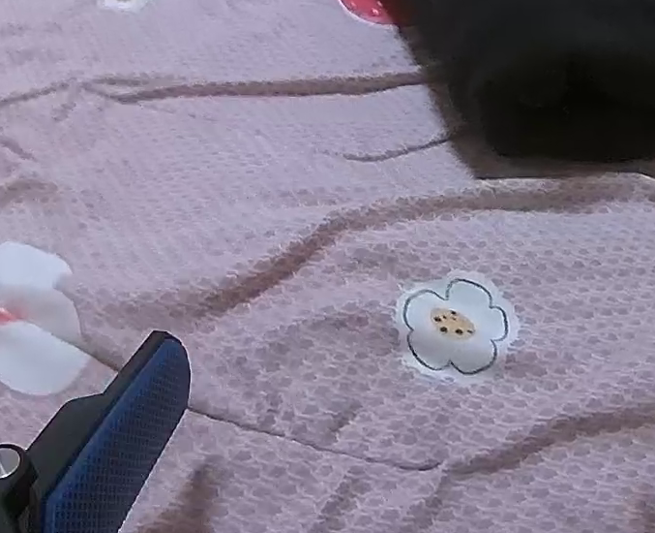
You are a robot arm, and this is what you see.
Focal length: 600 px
### Measure how much further back the black garment at (583, 25) is relative to the bed at (235, 529). Answer in a sentence.
The black garment at (583, 25) sits deeper in the scene than the bed at (235, 529), by 4.6cm.

### From this vantage point, how far off is the spot at pixel (16, 21)? Answer in a sentence.
The spot at pixel (16, 21) lies at roughly 27.1cm from the camera.

### I need to know: is the spot at pixel (362, 139) nearer the camera than the spot at pixel (329, 38) is?
yes

### Please tell me whether the spot at pixel (468, 366) or the spot at pixel (317, 19) is farther from the camera. Answer in a sentence.
Of the pair the spot at pixel (468, 366) and the spot at pixel (317, 19), the one farther out is the spot at pixel (317, 19).

### From where the camera stands, is the spot at pixel (214, 427) or the spot at pixel (113, 76) closer? Answer in a sentence.
When the spot at pixel (214, 427) and the spot at pixel (113, 76) are compared by distance to the camera, the closer is the spot at pixel (214, 427).

